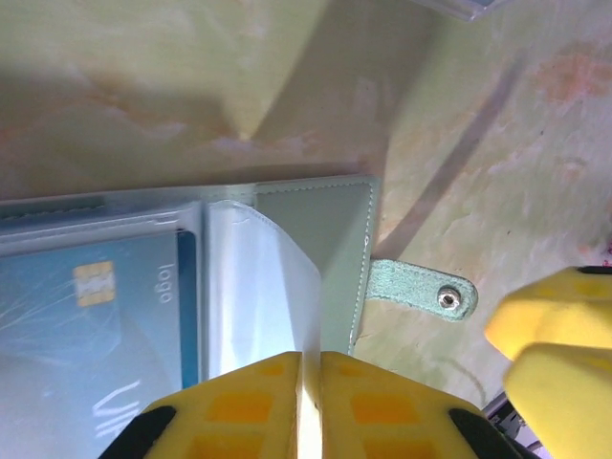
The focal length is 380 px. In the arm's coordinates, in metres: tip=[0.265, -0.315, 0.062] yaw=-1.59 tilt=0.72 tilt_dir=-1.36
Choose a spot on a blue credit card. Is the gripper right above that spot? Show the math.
Blue credit card: pixel (98, 324)
Where the gripper would land: (236, 289)
Offset right in the picture ≈ -0.041 m
Offset up in the picture ≈ 0.005 m (measured parallel to the ground, though from here the point appears below the landing spot)
Picture right, in the arm's axes = (cos(yaw), sin(yaw)) = (cos(-1.59), sin(-1.59)) = (-0.019, -1.000)
Picture up, in the arm's axes = (-sin(yaw), cos(yaw)) = (1.000, -0.019)
Move = offset right * picture right + offset up * picture up = -0.041 * (-0.019, -1.000) + 0.005 * (1.000, -0.019) = (0.006, 0.041) m
Target = tip + move = (0.265, -0.315) + (0.006, 0.041) = (0.271, -0.274) m
Distance to move = sqrt(0.006^2 + 0.041^2) = 0.041 m
Lined up (within 0.02 m)? 0.041 >= 0.02, so no
